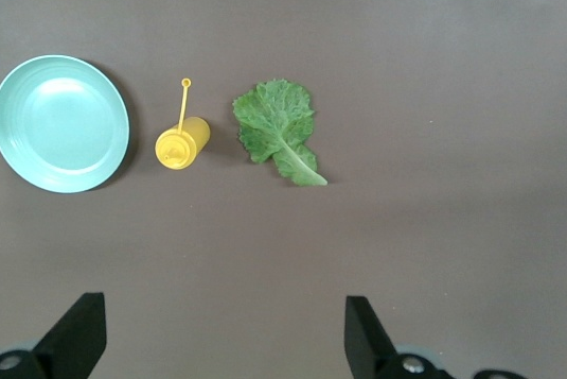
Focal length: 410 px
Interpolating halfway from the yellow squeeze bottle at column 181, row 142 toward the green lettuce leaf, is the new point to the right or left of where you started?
Right
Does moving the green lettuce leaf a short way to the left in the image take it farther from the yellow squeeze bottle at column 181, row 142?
No
